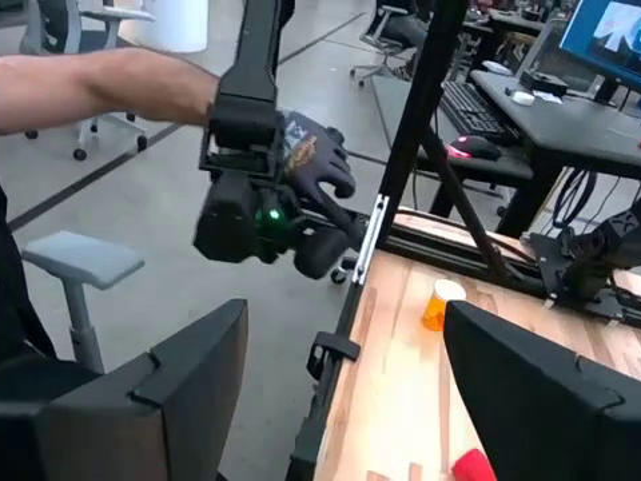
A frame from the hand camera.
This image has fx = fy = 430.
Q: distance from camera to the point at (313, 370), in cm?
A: 60.0cm.
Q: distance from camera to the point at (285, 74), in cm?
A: 455.8cm.
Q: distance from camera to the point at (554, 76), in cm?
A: 146.1cm.
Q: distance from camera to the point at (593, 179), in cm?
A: 134.6cm.
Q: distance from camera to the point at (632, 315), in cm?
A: 76.2cm.
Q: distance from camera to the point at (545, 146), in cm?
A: 103.5cm.
